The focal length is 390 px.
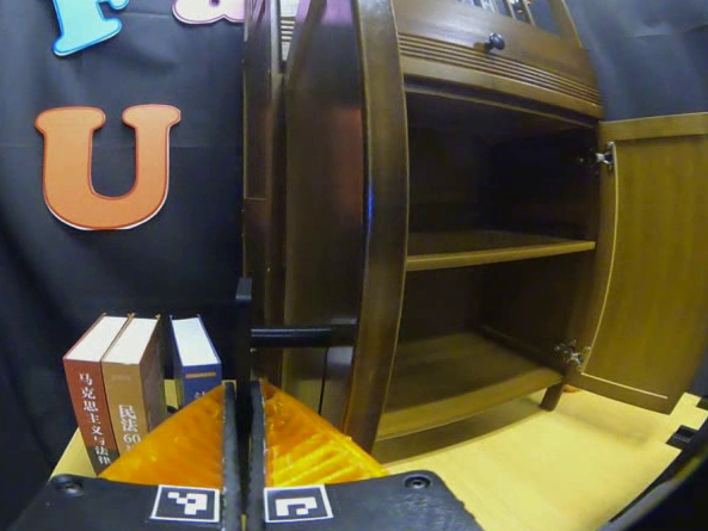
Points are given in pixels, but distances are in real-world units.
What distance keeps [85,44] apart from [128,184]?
381 millimetres

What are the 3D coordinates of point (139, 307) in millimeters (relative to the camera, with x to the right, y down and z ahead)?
(-443, 112, 707)

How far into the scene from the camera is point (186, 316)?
2.491ft

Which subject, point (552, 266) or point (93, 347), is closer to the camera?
point (93, 347)

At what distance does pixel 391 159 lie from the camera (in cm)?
11.6

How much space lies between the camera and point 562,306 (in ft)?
2.073

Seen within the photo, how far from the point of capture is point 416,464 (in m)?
0.513

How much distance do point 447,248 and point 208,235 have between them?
498mm

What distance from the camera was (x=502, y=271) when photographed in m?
0.806

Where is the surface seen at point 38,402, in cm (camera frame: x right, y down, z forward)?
(-70.6, 41.8, 62.9)

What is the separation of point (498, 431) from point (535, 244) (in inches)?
14.40

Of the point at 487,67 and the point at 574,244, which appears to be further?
the point at 574,244

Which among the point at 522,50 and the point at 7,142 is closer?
the point at 522,50

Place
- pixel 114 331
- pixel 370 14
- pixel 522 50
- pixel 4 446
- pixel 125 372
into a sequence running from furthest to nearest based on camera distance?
pixel 4 446 > pixel 522 50 > pixel 114 331 > pixel 125 372 > pixel 370 14

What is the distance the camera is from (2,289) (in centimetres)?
53.7

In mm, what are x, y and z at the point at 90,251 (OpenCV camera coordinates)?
(-524, -20, 633)

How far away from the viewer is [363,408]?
5.25 inches

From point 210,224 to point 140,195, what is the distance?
0.164 meters

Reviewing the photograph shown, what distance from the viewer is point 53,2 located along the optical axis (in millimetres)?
447

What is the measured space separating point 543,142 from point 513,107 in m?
0.257

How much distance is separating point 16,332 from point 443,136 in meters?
1.047

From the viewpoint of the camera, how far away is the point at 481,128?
611 mm

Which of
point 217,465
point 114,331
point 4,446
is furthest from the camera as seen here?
point 4,446
